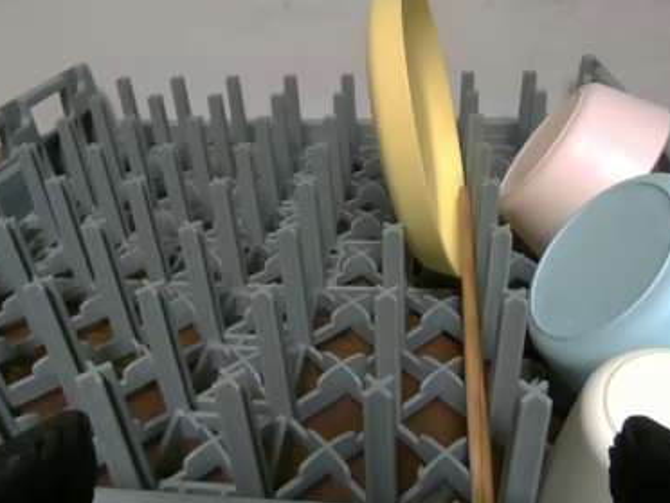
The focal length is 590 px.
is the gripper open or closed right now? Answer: open, fingers wide apart
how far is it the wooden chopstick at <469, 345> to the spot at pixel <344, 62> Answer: 37.2 cm
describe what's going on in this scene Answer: a plastic dish rack with rows of upright pegs fills most of the view, and much of its left side is empty. a round plate stands on edge with a thin wooden stick beside it, and a few pastel cups lean along the right side. dark gripper fingertips show at the lower corners.
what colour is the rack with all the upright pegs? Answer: the rack is grey.
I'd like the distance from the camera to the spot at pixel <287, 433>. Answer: 28.7 cm
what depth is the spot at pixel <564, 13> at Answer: 52.1 cm
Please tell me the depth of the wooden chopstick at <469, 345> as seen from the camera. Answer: 28.7 cm
